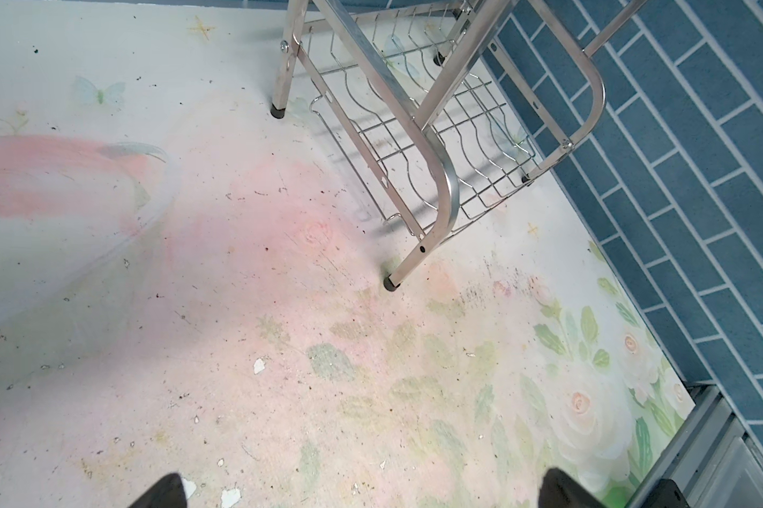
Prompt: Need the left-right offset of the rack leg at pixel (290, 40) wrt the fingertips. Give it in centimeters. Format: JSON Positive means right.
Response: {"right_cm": -6.7}

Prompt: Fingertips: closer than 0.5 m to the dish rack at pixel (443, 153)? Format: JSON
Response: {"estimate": true}

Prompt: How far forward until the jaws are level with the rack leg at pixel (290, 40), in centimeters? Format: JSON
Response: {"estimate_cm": 32.4}

